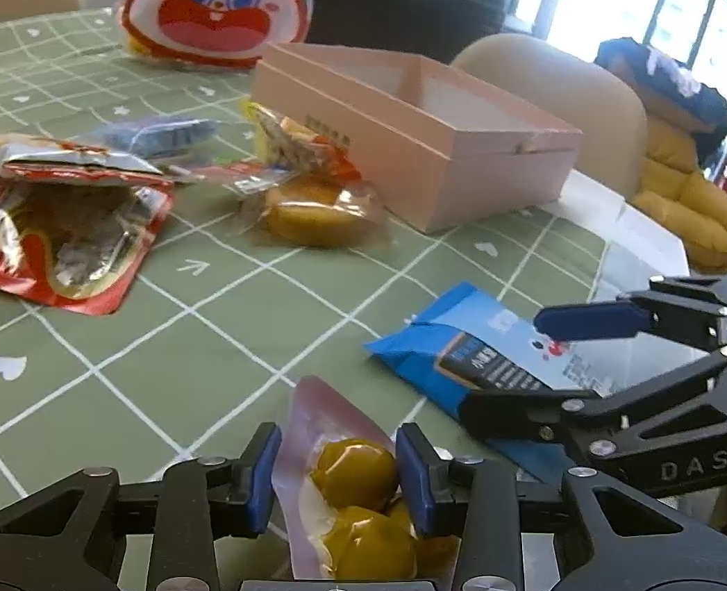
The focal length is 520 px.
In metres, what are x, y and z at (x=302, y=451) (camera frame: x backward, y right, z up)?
(-0.138, -0.017, -0.043)

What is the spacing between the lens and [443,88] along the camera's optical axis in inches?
19.45

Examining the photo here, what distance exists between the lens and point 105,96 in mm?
391

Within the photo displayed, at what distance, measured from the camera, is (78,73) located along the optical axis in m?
0.430

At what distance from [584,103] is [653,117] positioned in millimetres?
1570

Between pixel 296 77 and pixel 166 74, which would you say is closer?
pixel 296 77

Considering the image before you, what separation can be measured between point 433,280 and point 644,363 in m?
0.137

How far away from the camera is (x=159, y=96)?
409 millimetres

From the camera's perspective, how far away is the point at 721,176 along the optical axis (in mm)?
3504

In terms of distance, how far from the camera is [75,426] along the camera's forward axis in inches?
5.87

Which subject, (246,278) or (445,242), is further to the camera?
(445,242)

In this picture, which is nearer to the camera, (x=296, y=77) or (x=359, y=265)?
(x=359, y=265)

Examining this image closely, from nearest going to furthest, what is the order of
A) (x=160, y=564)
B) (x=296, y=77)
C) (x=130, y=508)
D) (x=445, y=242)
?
(x=160, y=564)
(x=130, y=508)
(x=445, y=242)
(x=296, y=77)

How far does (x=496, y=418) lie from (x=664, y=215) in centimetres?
190.6

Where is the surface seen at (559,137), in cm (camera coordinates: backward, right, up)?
(-37.5, 15.4, 12.4)

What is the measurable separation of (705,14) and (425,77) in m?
4.658

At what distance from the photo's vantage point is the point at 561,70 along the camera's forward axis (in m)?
0.791

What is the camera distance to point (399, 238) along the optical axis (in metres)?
0.300

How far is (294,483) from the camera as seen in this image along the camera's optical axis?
0.128 m

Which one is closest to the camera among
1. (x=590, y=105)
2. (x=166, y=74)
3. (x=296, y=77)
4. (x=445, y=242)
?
(x=445, y=242)

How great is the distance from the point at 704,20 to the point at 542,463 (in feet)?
16.369

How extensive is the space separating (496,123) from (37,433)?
44.4 cm

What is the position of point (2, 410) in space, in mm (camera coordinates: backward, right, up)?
(-144, -123, -38)
